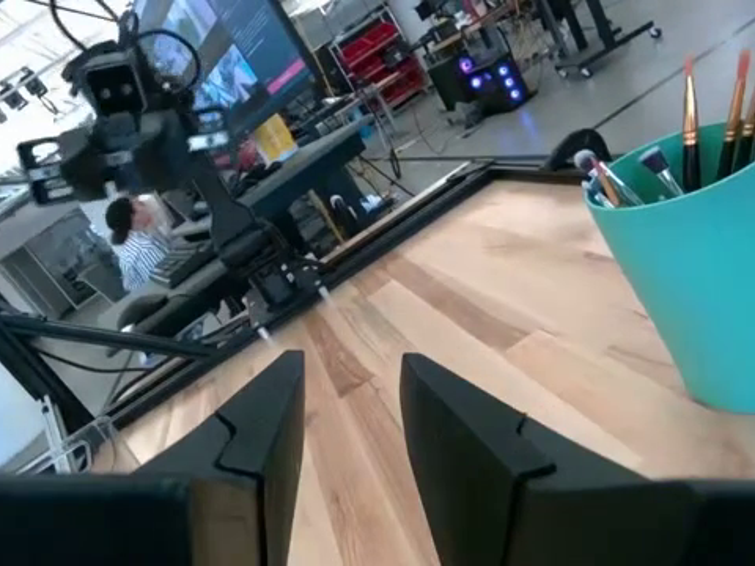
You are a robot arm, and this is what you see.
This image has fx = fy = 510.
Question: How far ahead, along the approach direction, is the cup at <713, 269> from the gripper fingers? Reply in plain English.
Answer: Roughly 0.116 m.

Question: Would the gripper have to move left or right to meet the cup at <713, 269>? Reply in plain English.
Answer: I'm going with right.

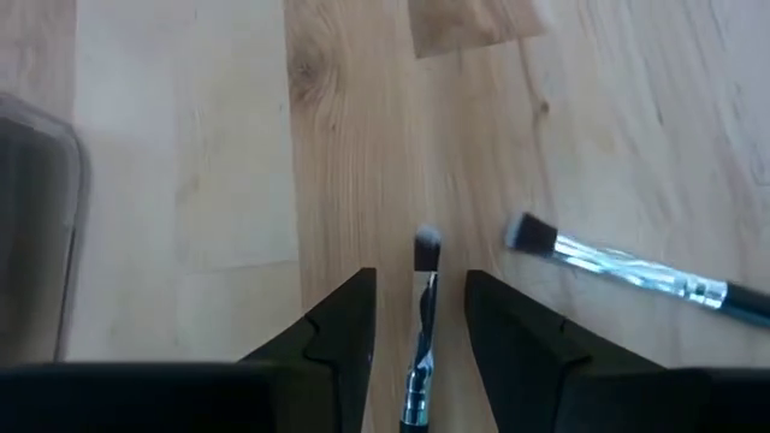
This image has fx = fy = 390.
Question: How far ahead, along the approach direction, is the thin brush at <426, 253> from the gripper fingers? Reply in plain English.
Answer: Roughly 0.005 m.

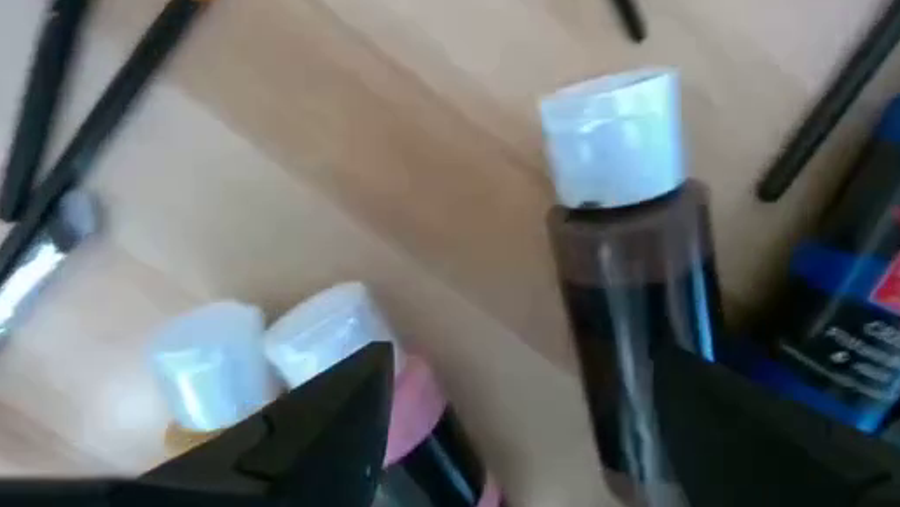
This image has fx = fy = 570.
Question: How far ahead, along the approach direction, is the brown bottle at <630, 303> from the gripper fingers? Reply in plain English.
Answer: Roughly 0.010 m.

